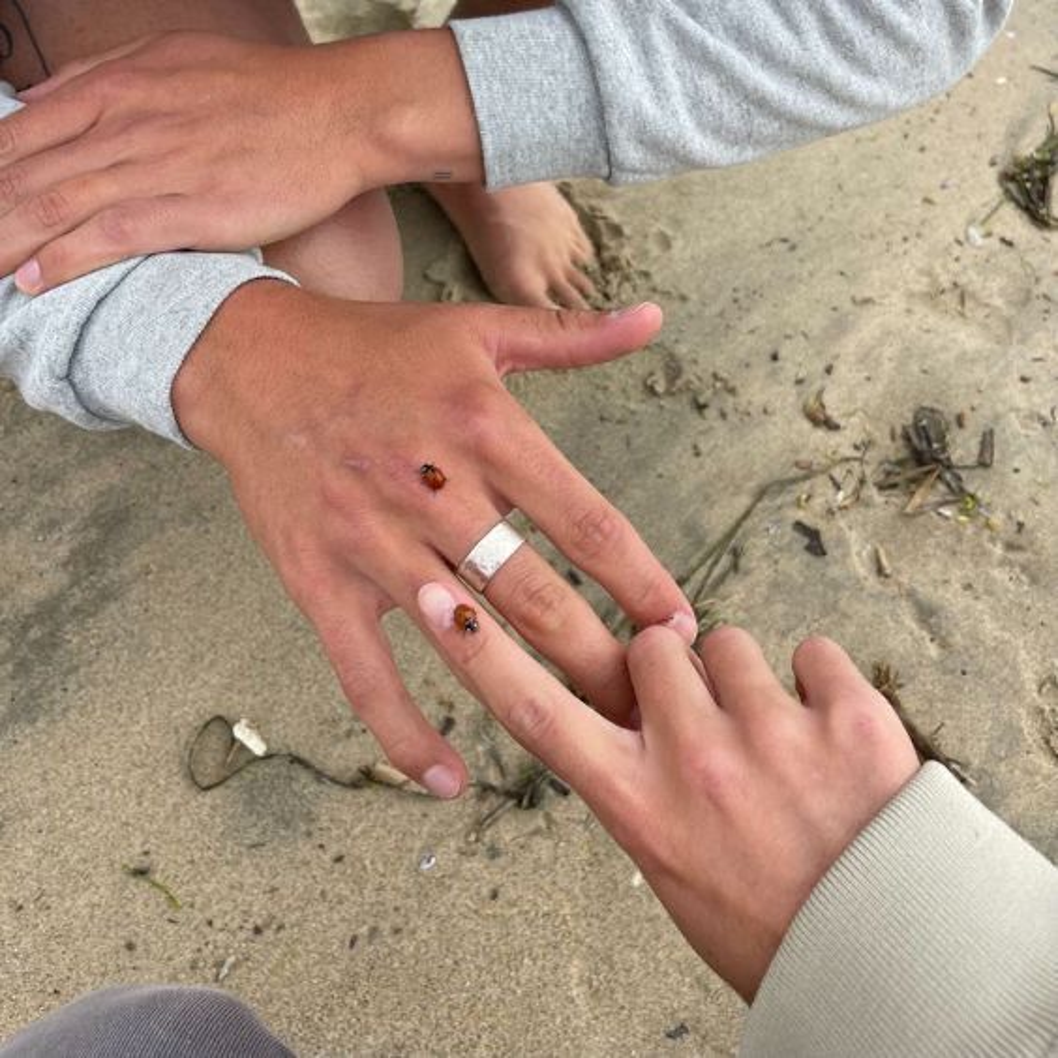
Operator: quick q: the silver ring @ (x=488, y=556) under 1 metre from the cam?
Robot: Yes
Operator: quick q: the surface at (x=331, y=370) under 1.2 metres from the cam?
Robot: Yes
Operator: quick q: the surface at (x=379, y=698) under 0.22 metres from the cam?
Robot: No
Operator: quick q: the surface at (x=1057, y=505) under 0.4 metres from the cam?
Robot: No
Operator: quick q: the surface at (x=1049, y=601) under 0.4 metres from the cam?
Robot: No
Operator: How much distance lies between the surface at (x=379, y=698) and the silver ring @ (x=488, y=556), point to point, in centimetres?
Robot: About 5.3 centimetres
